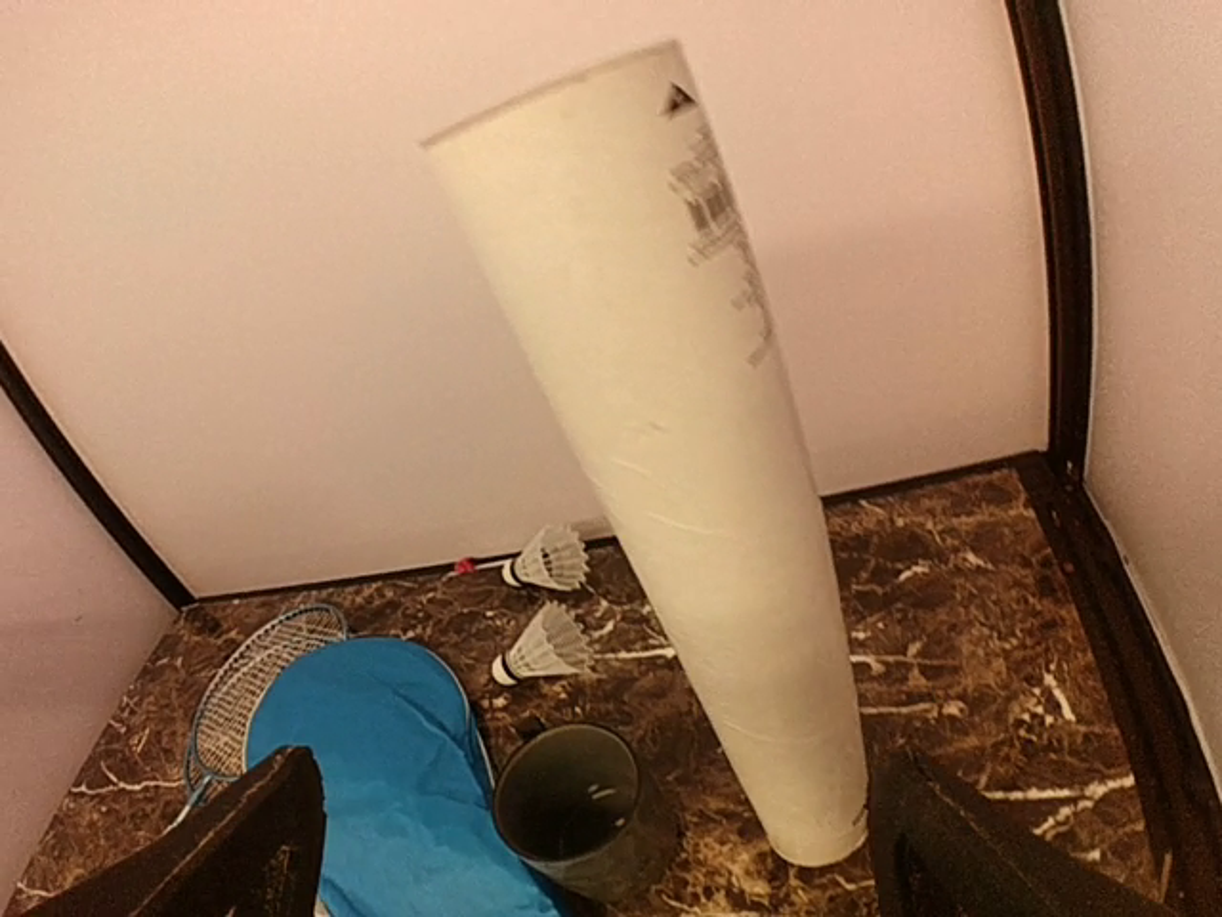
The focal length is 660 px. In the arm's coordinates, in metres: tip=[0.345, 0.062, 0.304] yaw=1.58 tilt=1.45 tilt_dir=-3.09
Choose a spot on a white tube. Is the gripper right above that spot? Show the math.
White tube: at (688, 440)
Where the gripper would land: below the image
Offset right in the image ≈ 0.026 m
Offset up in the image ≈ 0.081 m
Image right, in the arm's axes = (cos(yaw), sin(yaw)) = (cos(1.58), sin(1.58)) = (-0.009, 1.000)
Image up, in the arm's axes = (-sin(yaw), cos(yaw)) = (-1.000, -0.009)
Move = offset right * image right + offset up * image up = 0.026 * (-0.009, 1.000) + 0.081 * (-1.000, -0.009) = (-0.081, 0.025) m
Goal = tip + move = (0.345, 0.062) + (-0.081, 0.025) = (0.264, 0.087) m
Distance to move = sqrt((-0.081)^2 + 0.025^2) = 0.085 m
Lined up (within 0.02 m)? 0.085 >= 0.02, so no
